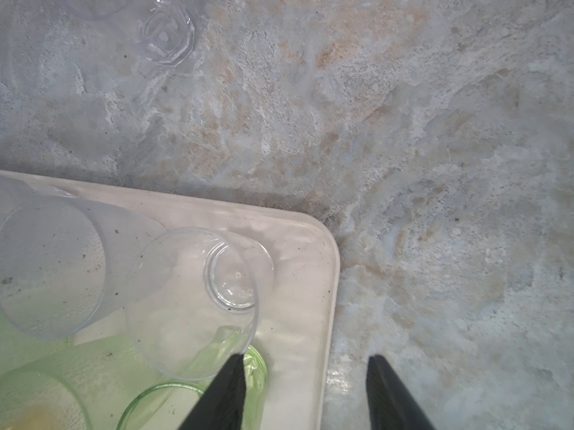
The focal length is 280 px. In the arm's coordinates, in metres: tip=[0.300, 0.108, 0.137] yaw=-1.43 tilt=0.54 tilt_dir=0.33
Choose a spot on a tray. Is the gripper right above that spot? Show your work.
Tray: at (295, 324)
Where the gripper would land: (322, 290)
Offset right in the picture ≈ -0.021 m
Offset up in the picture ≈ -0.024 m
Picture right, in the arm's axes = (cos(yaw), sin(yaw)) = (cos(-1.43), sin(-1.43)) = (0.140, -0.990)
Picture up, in the arm's axes = (-sin(yaw), cos(yaw)) = (0.990, 0.140)
Move = offset right · picture right + offset up · picture up = -0.021 · (0.140, -0.990) + (-0.024) · (0.990, 0.140) = (-0.027, 0.017) m
New position = tip + move = (0.300, 0.108) + (-0.027, 0.017) = (0.273, 0.125) m
Length of the move = √((-0.027)² + 0.017²) = 0.032 m
Lined up (within 0.02 m)? 0.032 ≥ 0.02, so no
